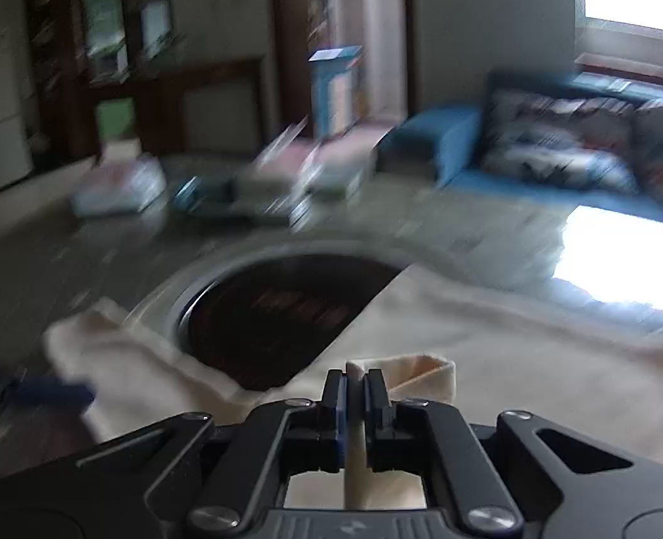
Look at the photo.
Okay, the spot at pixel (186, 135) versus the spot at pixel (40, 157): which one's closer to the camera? The spot at pixel (186, 135) is the nearer one.
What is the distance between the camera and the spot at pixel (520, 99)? About 178 cm.
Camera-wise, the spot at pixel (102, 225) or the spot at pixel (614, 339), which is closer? the spot at pixel (614, 339)
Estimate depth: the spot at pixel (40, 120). Approximately 383 cm.
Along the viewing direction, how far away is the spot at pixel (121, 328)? It's roughly 40 cm from the lens.
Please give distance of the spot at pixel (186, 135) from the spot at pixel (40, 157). Best guess: 232 cm.
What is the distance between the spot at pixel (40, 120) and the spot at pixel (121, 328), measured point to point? About 463 cm.
